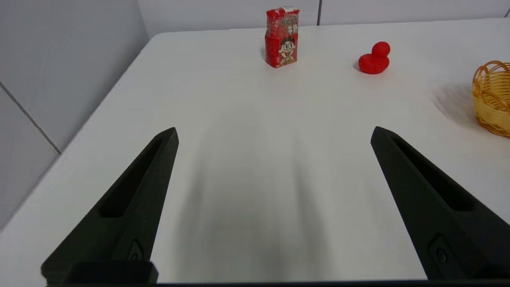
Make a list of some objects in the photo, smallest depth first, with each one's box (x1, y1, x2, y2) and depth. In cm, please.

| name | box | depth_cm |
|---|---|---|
| yellow wicker basket | [472, 61, 510, 138] | 27.2 |
| red rubber duck | [358, 41, 390, 74] | 40.2 |
| red milk carton | [265, 6, 299, 68] | 41.2 |

